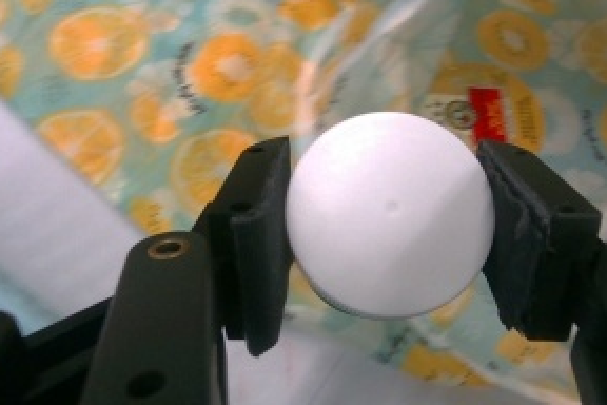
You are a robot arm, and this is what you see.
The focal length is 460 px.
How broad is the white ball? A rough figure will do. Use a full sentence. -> The width of the white ball is 37 millimeters.
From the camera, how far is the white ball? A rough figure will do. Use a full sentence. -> Judging by eye, the white ball is 78 millimeters from the camera.
